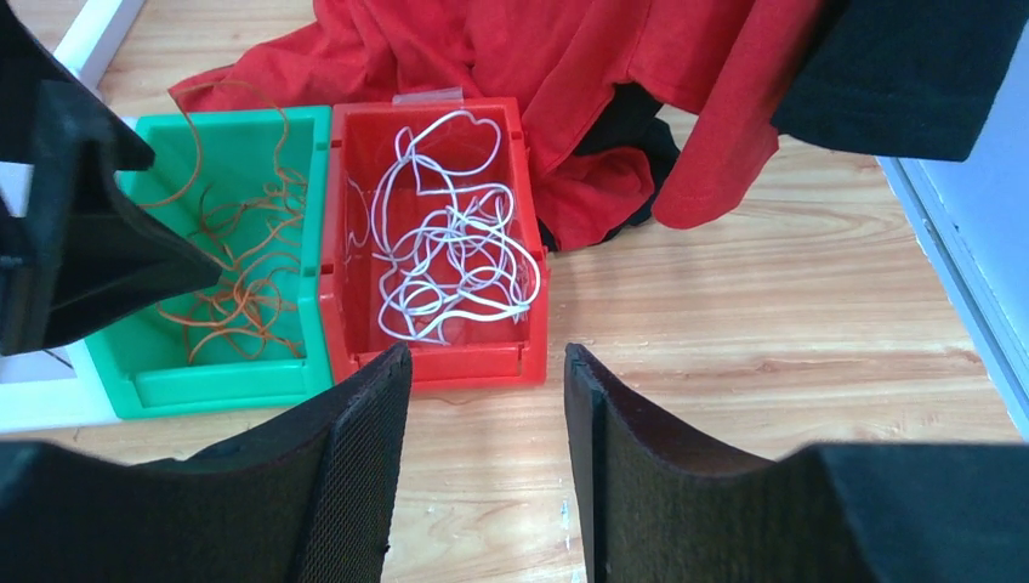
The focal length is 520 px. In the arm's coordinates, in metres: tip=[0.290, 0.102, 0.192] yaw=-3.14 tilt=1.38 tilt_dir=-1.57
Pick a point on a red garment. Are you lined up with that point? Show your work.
Red garment: pixel (709, 51)
Going straight down, the gripper lands at: (497, 472)
Offset right in the picture ≈ 0.093 m
Offset up in the picture ≈ 0.147 m
Picture right, in the arm's axes = (cos(yaw), sin(yaw)) = (cos(-3.14), sin(-3.14)) = (-1.000, -0.002)
Picture up, in the arm's axes = (-sin(yaw), cos(yaw)) = (0.002, -1.000)
Move = offset right × picture right + offset up × picture up = 0.093 × (-1.000, -0.002) + 0.147 × (0.002, -1.000) = (-0.093, -0.147) m
Goal = tip + move = (0.290, 0.102) + (-0.093, -0.147) = (0.197, -0.045) m
Length of the move = √((-0.093)² + (-0.147)²) = 0.174 m
Lined up (within 0.02 m)? 0.174 ≥ 0.02, so no
